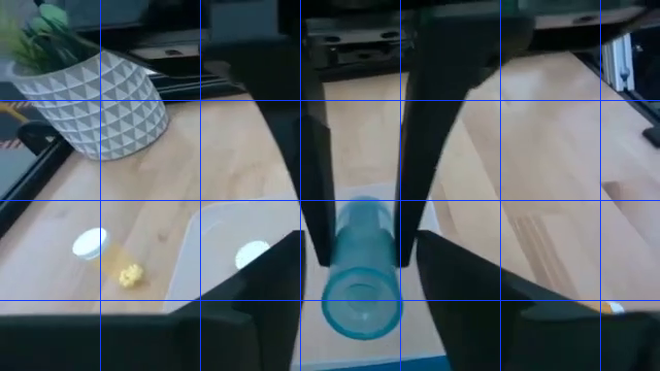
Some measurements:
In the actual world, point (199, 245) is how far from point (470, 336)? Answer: 22.9 cm
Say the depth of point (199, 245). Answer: 25.8 cm
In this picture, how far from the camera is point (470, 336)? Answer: 7.3 cm
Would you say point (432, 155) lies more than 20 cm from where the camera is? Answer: No
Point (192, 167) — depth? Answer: 41.0 cm
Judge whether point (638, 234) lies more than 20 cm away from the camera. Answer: Yes
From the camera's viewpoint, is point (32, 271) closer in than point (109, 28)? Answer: No
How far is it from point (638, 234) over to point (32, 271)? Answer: 55.7 cm
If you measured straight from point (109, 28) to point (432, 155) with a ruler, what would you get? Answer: 10.4 cm
